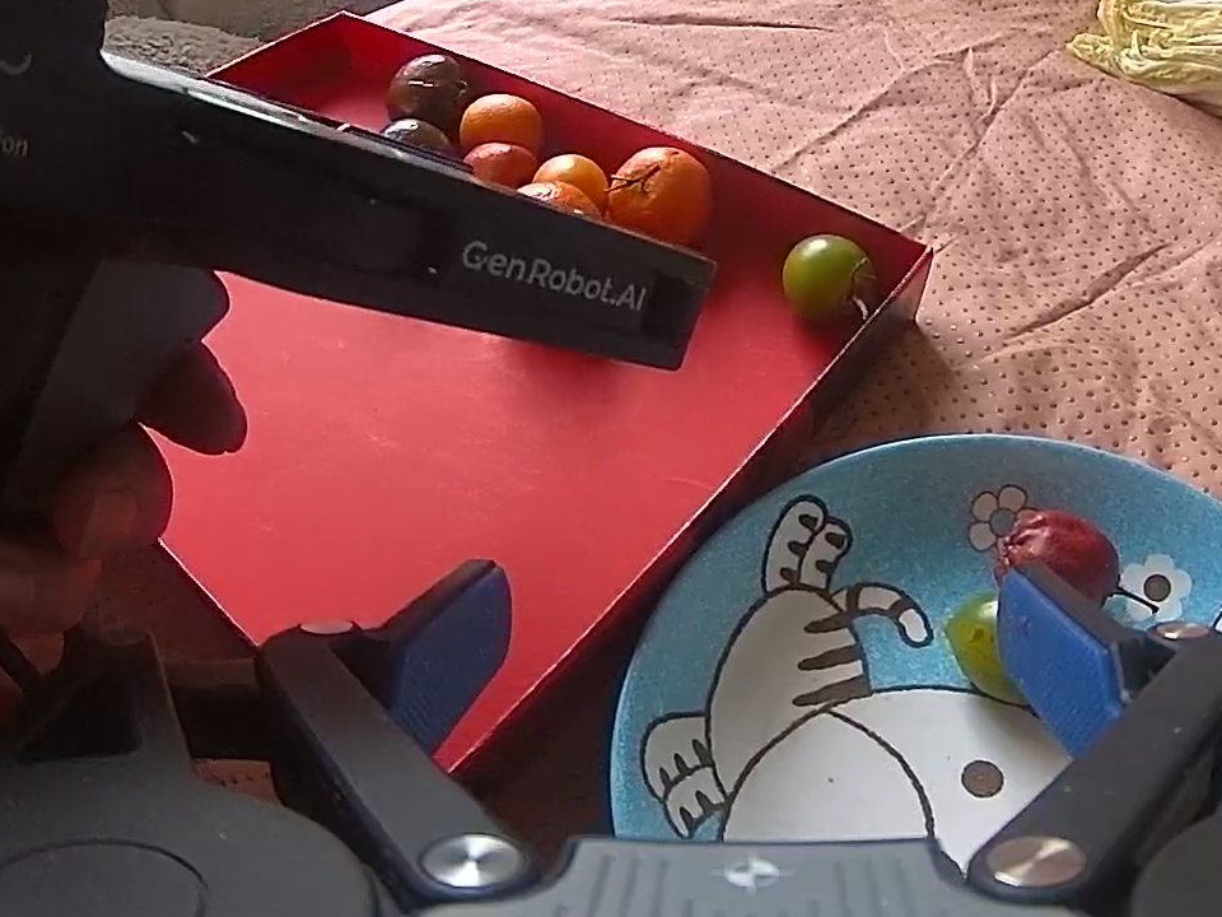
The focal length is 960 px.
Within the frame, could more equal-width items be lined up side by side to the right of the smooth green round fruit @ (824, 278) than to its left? No
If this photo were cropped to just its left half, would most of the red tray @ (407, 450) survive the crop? Yes
